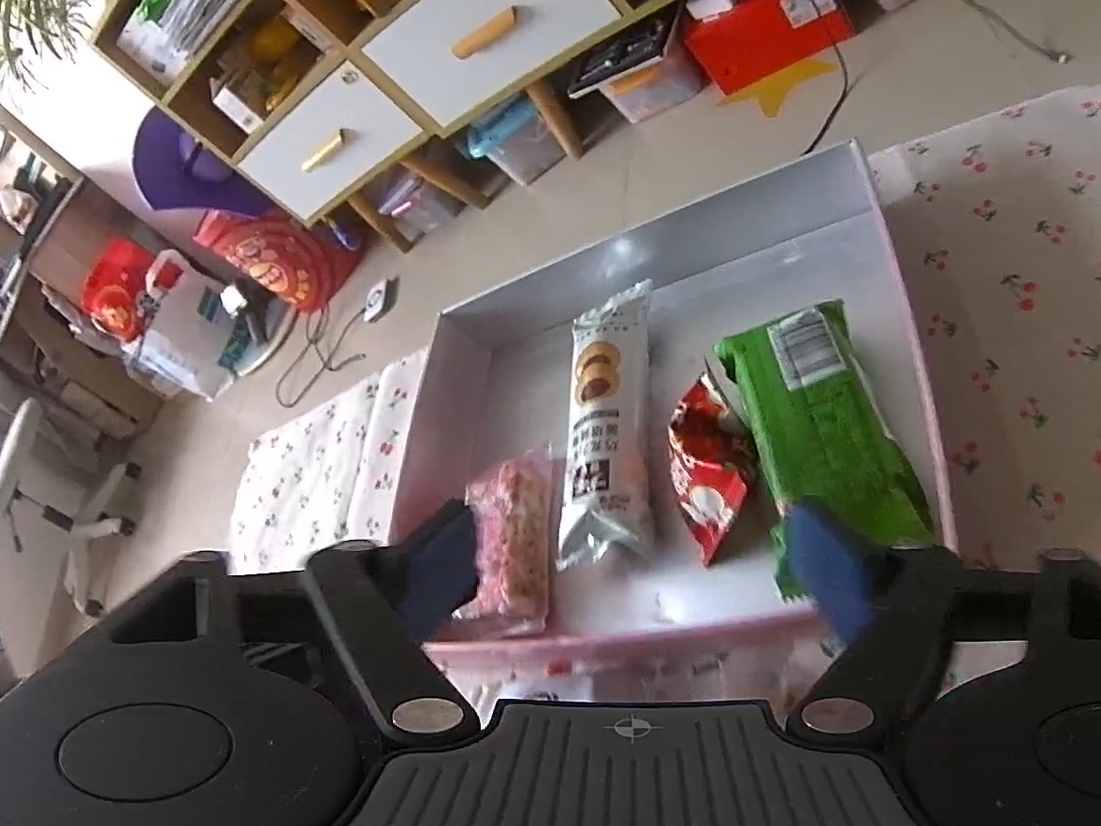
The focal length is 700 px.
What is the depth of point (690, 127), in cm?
101.9
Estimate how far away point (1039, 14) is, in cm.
72.5
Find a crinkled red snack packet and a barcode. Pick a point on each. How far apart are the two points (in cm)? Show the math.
Crinkled red snack packet: pixel (714, 459), depth ≈ 25.0 cm
Barcode: pixel (807, 354), depth ≈ 24.1 cm
Gap in the image plane ≈ 5.0 cm
Depth gap = 25.0 - 24.1 = 0.9 cm
Distance = √(gap in the image plane² + depth gap²) = √(5.0² + 0.9²) = 5.1 cm
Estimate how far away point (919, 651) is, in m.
0.066
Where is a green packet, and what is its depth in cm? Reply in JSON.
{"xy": [822, 439], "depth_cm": 21.9}
